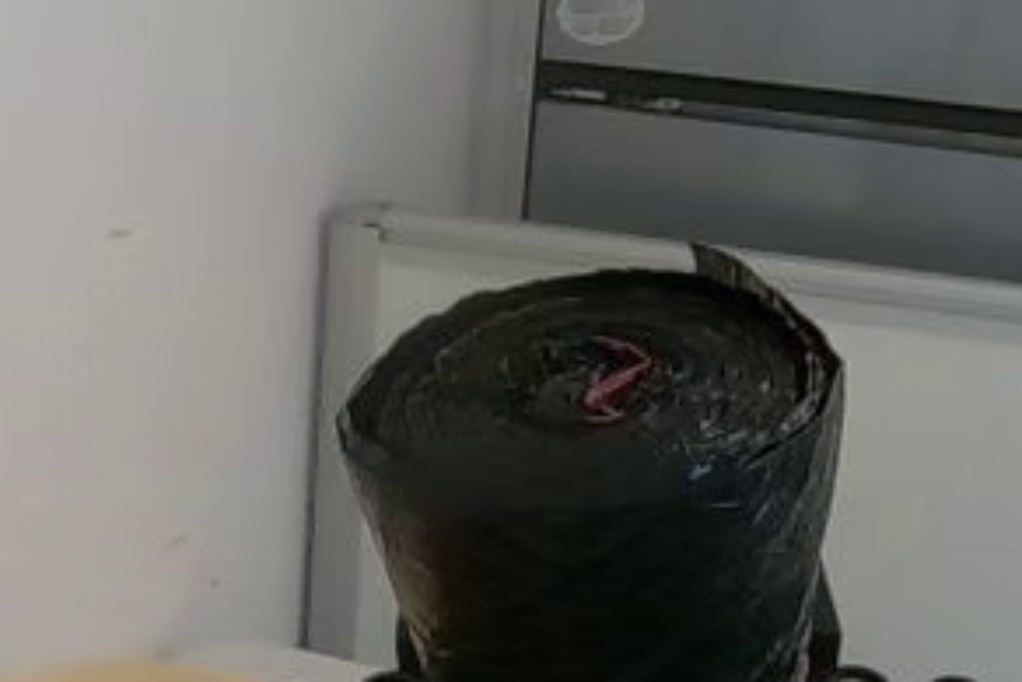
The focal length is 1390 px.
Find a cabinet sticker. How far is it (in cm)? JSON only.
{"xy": [603, 15], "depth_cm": 116.5}
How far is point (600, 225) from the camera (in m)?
1.22
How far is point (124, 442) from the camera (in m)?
0.67
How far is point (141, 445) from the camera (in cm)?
69.0
